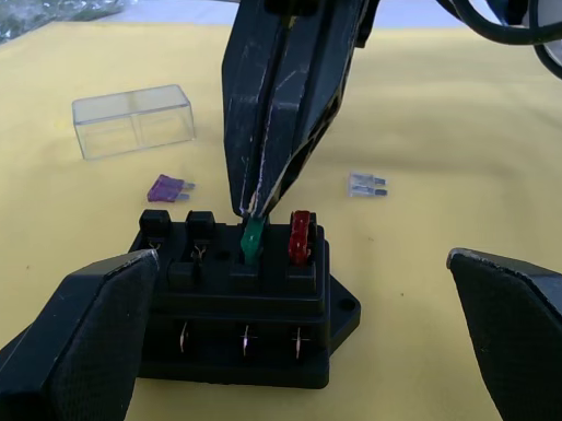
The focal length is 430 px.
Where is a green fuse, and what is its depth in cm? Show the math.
Pixel: (249, 243)
Edges: (247, 263), (254, 219)
Apparent size = √((254 - 247)² + (263 - 219)²) = 45 px
True size ≈ 1.3 cm
Depth = focal length × true size / apparent size = 430 × 1.3 / 45 = 12.4 cm
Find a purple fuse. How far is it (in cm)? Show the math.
Pixel: (167, 188)
Edges: (151, 188), (192, 188)
Apparent size = 192 - 151 = 41 px
True size ≈ 2.0 cm
Depth = focal length × true size / apparent size = 430 × 2.0 / 41 = 21.0 cm
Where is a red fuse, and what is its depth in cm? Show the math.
Pixel: (299, 253)
Edges: (299, 211), (299, 266)
Apparent size = 266 - 211 = 55 px
True size ≈ 1.6 cm
Depth = focal length × true size / apparent size = 430 × 1.6 / 55 = 12.5 cm
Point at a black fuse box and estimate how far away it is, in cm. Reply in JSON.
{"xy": [267, 322], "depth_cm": 11.8}
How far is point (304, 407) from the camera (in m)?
0.120
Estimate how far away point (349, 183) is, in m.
0.205
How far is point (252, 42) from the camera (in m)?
0.109
